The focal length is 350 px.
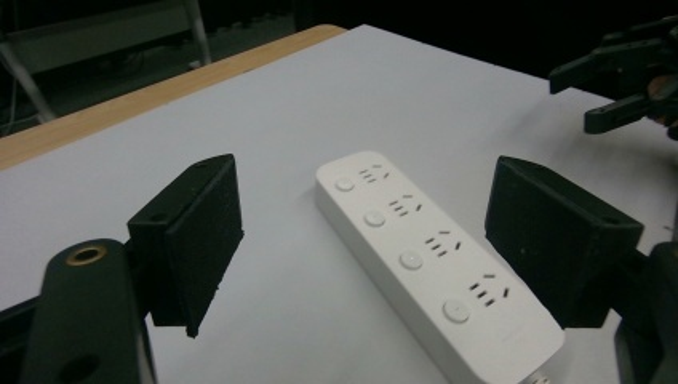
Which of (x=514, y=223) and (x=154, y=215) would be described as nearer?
(x=154, y=215)

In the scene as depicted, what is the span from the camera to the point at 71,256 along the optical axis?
67 millimetres

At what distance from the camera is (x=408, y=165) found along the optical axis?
0.352 meters

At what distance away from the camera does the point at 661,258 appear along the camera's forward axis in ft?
0.219

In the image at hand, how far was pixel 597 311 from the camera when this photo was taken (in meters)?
0.079

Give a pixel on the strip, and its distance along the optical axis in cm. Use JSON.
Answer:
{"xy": [432, 256], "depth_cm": 23.2}

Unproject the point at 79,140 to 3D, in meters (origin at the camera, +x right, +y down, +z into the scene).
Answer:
(-0.292, -0.058, 0.388)

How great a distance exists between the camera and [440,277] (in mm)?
220

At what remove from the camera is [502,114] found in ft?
1.407

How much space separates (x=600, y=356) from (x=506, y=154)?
21.0 centimetres

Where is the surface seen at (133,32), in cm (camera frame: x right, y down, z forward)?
(-94.8, -73.7, 159.6)

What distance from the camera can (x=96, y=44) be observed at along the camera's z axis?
150.2cm

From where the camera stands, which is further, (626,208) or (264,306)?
(626,208)

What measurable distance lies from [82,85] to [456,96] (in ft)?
7.226

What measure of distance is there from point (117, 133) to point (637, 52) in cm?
51.3

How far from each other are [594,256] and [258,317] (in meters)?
0.203

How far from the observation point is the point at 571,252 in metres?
0.078

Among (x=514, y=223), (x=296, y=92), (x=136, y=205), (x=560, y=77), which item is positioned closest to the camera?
(x=514, y=223)
